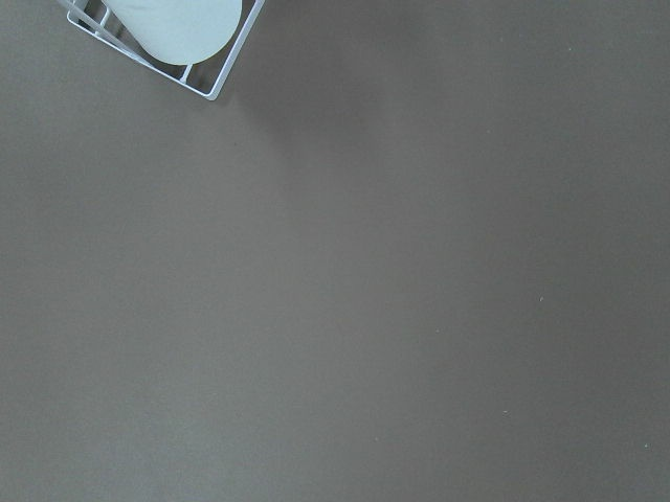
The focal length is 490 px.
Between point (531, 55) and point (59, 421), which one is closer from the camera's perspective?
point (531, 55)

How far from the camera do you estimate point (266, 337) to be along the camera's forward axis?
41.7 centimetres

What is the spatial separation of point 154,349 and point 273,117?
0.734 ft

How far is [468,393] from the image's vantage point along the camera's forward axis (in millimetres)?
417

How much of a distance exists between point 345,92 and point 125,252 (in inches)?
9.06

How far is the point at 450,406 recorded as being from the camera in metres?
0.419

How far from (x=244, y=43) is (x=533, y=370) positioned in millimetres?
366

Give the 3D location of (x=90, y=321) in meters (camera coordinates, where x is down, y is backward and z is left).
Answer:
(0.059, -0.420, 0.212)

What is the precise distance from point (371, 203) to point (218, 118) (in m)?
0.145

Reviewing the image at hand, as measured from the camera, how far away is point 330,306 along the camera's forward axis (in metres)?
0.414

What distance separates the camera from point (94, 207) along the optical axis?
412mm

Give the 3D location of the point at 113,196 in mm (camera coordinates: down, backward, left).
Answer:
(-48, -411, 187)

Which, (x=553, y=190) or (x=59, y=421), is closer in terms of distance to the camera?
(x=553, y=190)

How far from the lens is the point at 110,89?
0.403 meters

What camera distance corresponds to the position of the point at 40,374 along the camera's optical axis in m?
0.426

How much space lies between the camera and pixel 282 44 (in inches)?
15.65

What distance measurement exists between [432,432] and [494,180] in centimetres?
22.2

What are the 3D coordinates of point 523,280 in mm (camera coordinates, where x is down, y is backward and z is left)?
(23, -408, -159)

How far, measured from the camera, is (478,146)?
40.0cm

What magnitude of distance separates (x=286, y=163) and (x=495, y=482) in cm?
33.0
